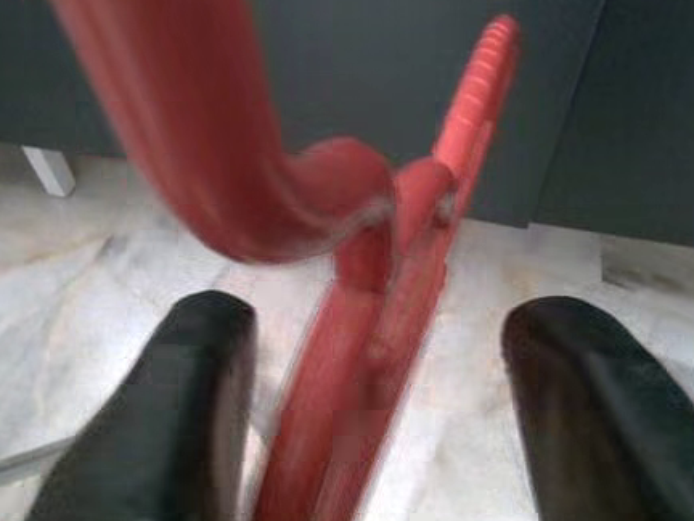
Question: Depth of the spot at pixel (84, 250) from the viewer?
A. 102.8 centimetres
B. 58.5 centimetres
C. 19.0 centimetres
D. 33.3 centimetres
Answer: A. 102.8 centimetres

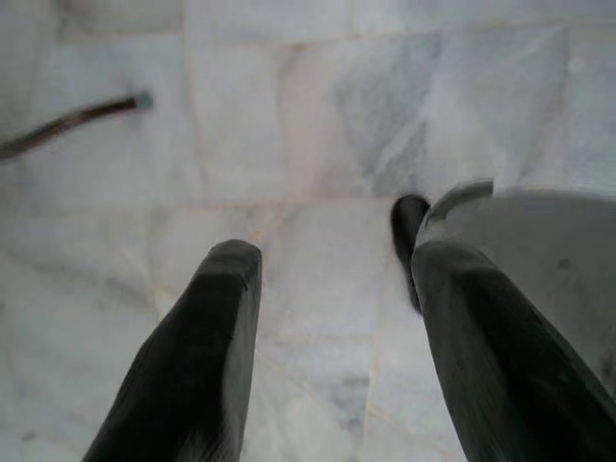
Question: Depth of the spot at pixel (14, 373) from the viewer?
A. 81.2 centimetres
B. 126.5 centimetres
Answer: A. 81.2 centimetres

